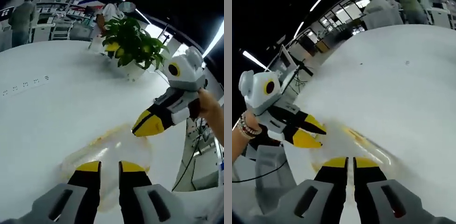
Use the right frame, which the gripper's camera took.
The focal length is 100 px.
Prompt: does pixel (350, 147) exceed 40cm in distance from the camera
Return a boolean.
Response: false

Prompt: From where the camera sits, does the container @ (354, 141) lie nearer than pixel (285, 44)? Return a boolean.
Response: true

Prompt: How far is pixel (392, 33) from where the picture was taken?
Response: 43.4cm

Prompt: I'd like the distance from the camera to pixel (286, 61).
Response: 71.2cm

